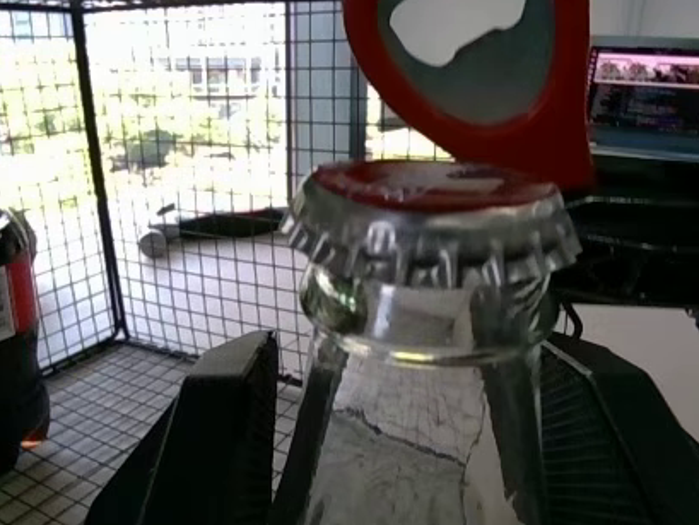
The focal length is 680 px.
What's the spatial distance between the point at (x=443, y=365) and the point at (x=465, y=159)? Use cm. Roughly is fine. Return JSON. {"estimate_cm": 5}
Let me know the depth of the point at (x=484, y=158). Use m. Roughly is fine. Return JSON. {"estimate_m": 0.12}
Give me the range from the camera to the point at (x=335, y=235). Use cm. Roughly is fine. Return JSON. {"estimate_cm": 8}
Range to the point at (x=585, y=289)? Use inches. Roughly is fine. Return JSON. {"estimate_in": 5}
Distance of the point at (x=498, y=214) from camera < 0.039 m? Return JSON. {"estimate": false}
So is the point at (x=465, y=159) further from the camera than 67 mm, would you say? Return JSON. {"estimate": true}
